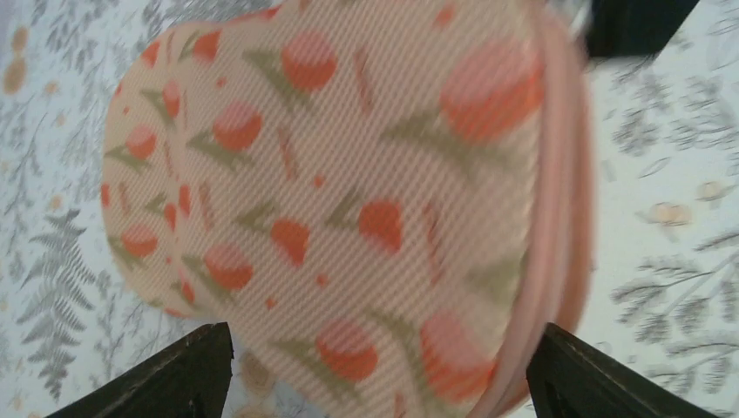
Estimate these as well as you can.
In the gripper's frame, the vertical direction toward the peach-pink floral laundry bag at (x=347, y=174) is up.
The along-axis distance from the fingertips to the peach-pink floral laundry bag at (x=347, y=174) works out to 1.9 in.
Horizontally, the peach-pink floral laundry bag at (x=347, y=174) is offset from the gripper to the left.
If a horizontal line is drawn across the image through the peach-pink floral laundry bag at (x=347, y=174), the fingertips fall below it.
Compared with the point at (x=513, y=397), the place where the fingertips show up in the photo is higher.
